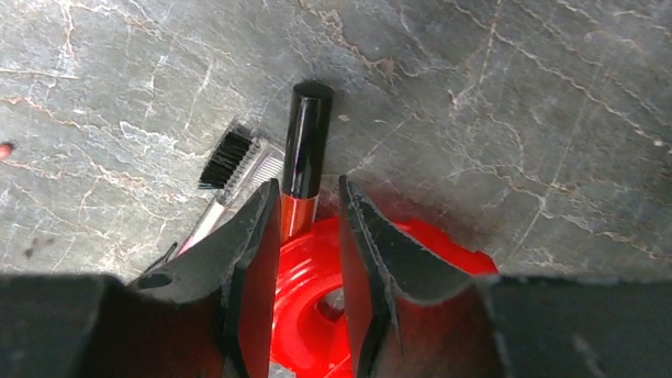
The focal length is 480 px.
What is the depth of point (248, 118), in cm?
16.4
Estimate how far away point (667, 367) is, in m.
0.030
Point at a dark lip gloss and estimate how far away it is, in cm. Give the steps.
Location: (311, 102)
Edges: (286, 159), (322, 164)
Apparent size = √((322 − 286)² + (164 − 159)²) = 36 px
Actual size ≈ 1.2 cm
Depth = focal length × actual size ÷ apparent size = 480 × 1.2 ÷ 36 = 16.0 cm
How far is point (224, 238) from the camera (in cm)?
9.5
